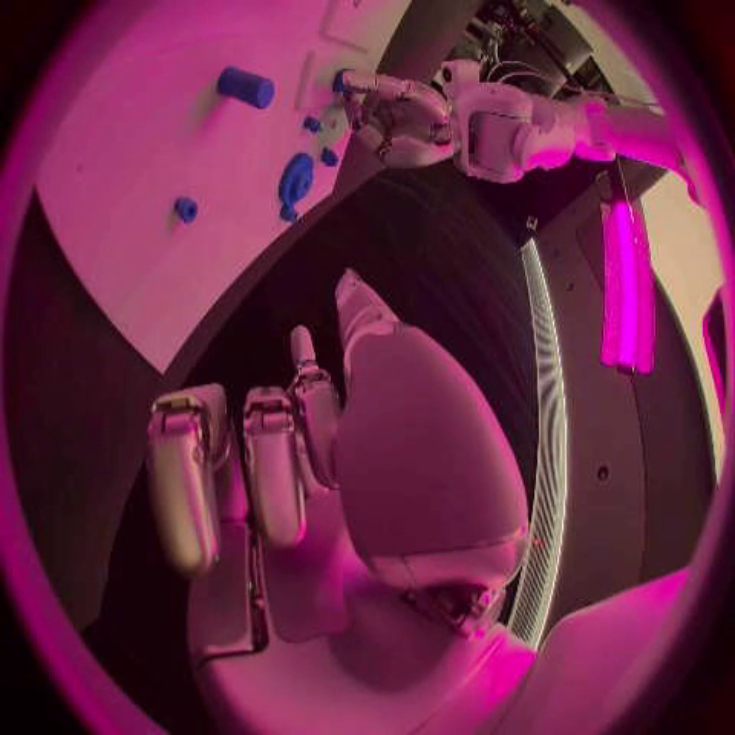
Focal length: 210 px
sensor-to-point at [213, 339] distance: 262 mm
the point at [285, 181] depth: 200 mm
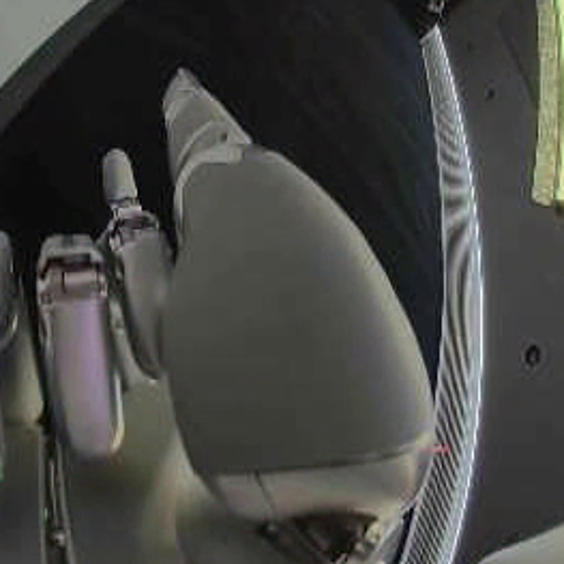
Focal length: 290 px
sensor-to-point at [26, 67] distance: 163 mm
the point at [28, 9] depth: 117 mm
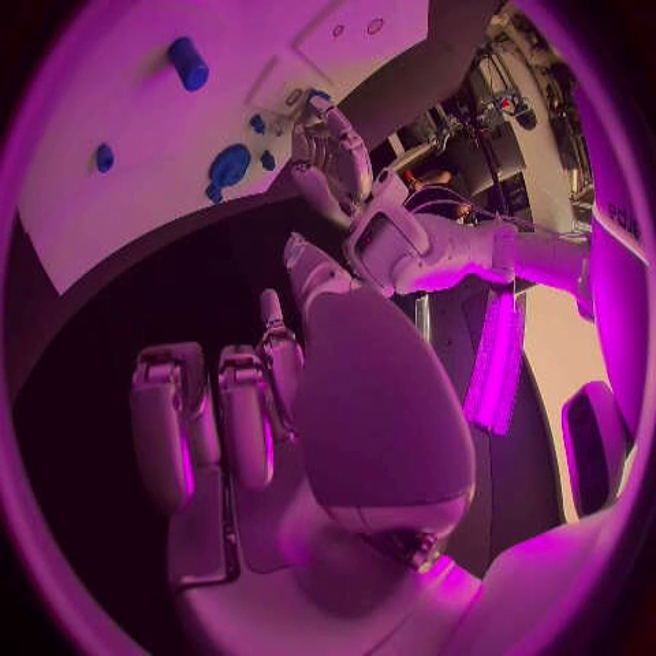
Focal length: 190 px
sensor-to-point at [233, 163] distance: 185 mm
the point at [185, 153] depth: 126 mm
